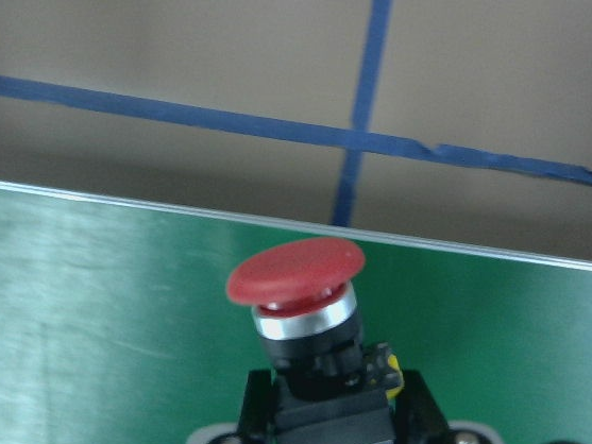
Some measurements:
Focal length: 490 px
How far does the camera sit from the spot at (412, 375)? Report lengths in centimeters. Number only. 15
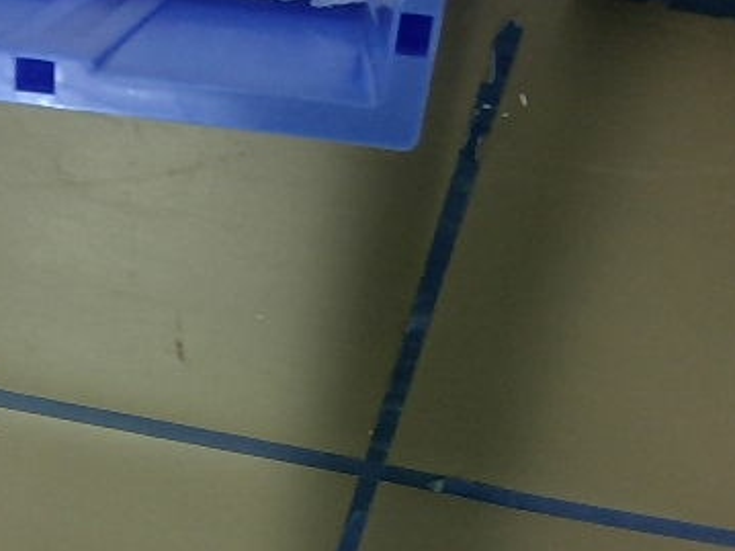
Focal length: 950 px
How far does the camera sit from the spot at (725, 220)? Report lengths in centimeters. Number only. 42
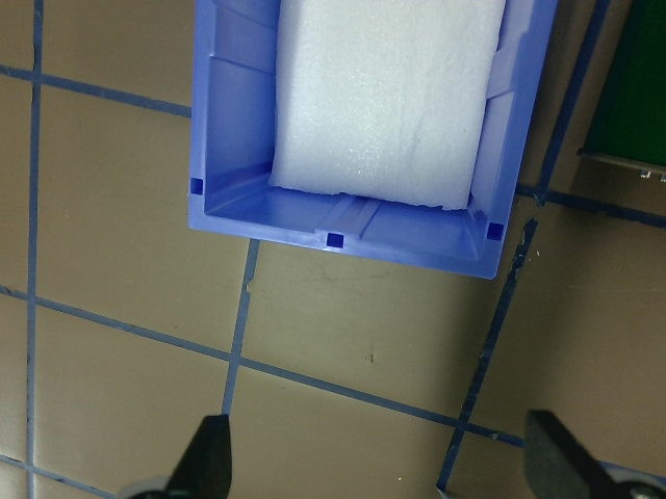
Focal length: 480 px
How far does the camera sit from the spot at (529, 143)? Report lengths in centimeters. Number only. 40
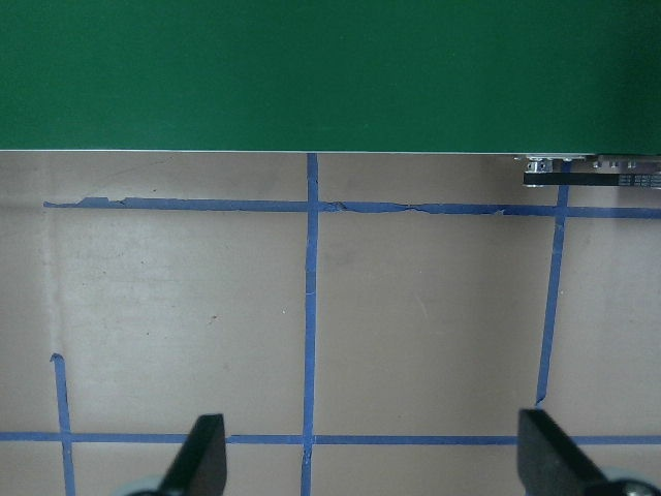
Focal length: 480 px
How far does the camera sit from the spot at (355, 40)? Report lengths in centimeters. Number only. 36
